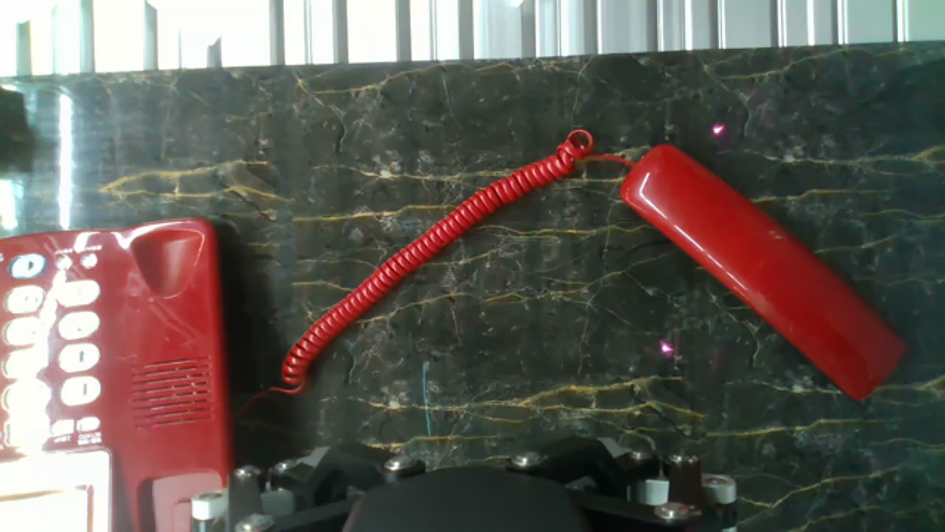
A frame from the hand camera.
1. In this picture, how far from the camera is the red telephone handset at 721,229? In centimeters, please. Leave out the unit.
39.6
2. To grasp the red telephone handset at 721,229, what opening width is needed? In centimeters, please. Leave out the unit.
4.7
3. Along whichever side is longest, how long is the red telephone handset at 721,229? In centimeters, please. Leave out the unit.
19.8
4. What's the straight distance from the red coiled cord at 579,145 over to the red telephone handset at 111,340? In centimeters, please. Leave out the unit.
30.0
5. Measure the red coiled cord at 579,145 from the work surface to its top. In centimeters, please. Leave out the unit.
2.1
